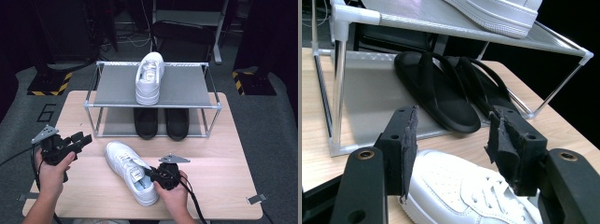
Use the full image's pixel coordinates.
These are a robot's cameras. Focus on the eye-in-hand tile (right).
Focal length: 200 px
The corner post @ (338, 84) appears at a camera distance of 0.192 metres.
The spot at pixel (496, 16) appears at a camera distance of 0.263 metres.
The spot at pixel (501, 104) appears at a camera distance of 0.469 metres.
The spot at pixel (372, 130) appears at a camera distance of 0.313 metres.
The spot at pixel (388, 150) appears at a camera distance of 0.074 metres.
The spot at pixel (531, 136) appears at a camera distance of 0.082 metres.
